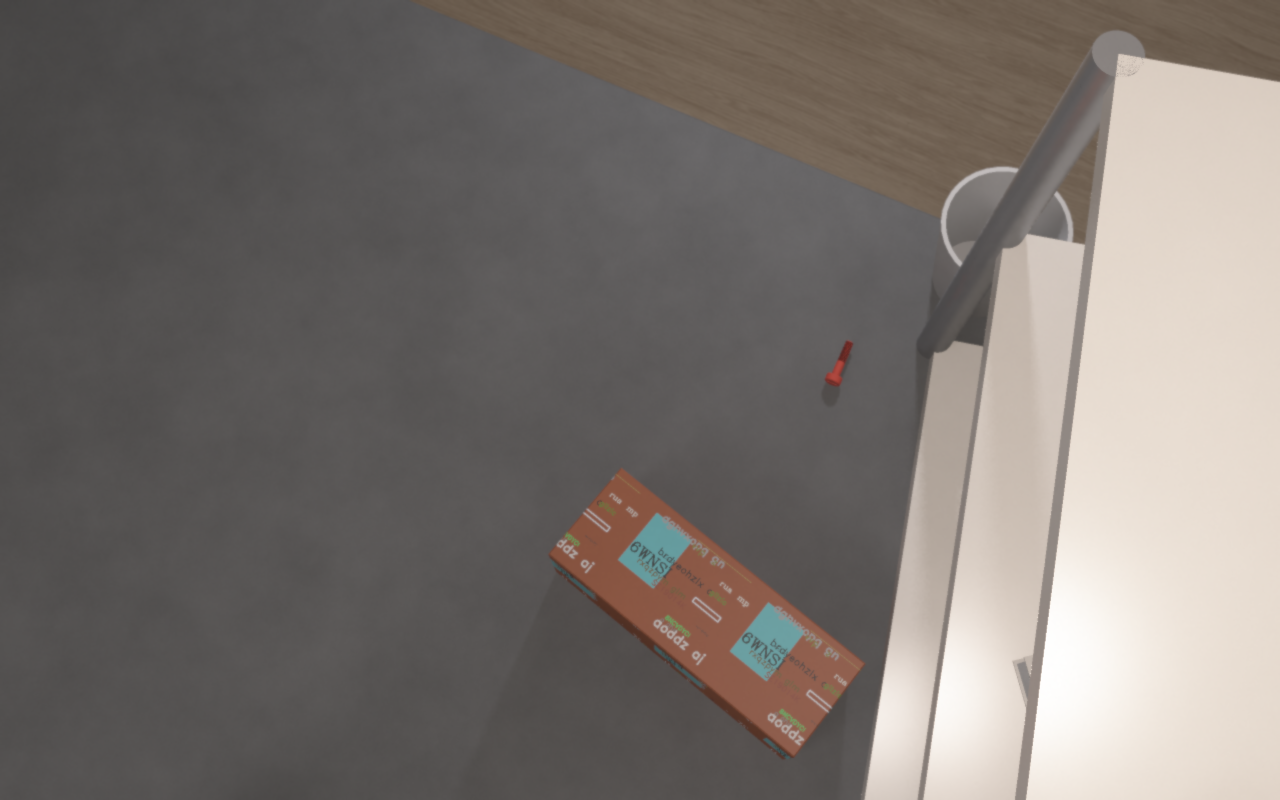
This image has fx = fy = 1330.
which is nearer, the point at (223, 402) or the point at (1086, 454)
The point at (1086, 454).

What's the camera depth reading for the bolt @ (839, 365)?
Roughly 0.91 m.

The point at (1096, 278) from the bolt @ (839, 365), distance?
Roughly 0.39 m.

